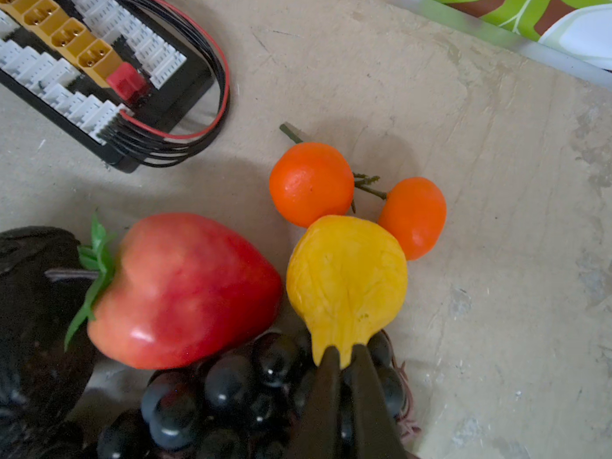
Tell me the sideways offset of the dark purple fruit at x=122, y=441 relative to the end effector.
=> 3.3 inches to the left
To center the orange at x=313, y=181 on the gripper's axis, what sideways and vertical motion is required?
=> 0.6 inches to the left, then 1.2 inches up
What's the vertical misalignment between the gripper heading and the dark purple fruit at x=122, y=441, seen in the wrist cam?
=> 1.5 inches down
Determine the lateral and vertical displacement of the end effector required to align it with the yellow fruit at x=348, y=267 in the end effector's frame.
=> 0.1 inches to the right, then 0.4 inches up
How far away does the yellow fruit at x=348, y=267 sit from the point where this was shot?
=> 4.7 inches
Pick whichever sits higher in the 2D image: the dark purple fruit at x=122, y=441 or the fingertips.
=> the fingertips
